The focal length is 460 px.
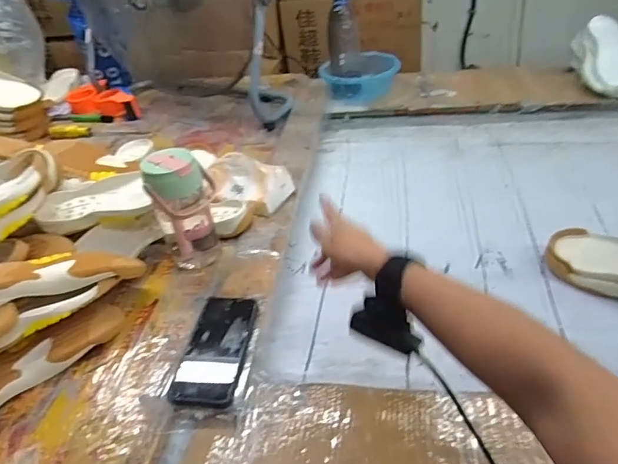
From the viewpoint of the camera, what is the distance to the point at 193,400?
0.55 meters

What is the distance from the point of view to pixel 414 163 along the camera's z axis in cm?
105.7

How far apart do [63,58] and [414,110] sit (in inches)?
70.76

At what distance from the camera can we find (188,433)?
20.72 inches

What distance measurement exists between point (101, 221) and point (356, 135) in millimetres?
678

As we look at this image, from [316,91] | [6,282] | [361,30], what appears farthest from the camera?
[361,30]

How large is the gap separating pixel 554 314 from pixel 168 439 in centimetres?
54.9

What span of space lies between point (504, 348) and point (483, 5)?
240.8cm

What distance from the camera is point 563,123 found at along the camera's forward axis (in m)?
1.07

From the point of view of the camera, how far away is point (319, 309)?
2.367 feet

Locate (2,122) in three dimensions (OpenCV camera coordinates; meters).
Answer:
(-0.777, -0.277, 1.201)

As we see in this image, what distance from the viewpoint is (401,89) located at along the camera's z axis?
1.26m

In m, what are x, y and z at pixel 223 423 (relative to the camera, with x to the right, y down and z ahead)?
(-0.099, 0.224, 0.531)

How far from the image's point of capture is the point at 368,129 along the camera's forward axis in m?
1.21

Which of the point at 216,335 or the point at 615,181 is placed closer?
the point at 216,335

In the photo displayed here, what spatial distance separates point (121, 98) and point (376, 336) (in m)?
1.12

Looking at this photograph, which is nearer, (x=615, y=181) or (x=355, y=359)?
(x=355, y=359)

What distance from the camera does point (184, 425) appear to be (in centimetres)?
53.2

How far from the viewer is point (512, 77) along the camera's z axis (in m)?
1.31

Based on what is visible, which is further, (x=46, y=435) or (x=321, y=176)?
(x=321, y=176)

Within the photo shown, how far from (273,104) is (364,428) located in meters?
0.99

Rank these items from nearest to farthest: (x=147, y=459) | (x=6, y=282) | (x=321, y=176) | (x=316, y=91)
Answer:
(x=147, y=459)
(x=6, y=282)
(x=321, y=176)
(x=316, y=91)

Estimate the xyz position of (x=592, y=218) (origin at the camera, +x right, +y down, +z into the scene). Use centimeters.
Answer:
(50.3, -2.4, 79.4)
